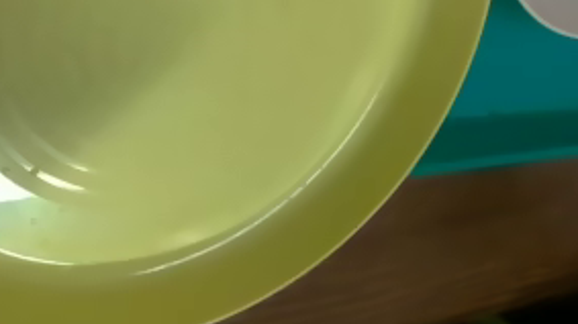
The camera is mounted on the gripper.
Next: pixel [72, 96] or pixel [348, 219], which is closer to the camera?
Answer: pixel [72, 96]
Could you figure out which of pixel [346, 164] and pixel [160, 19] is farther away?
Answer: pixel [346, 164]
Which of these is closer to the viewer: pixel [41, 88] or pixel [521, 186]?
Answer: pixel [41, 88]
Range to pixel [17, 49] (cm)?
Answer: 15.5
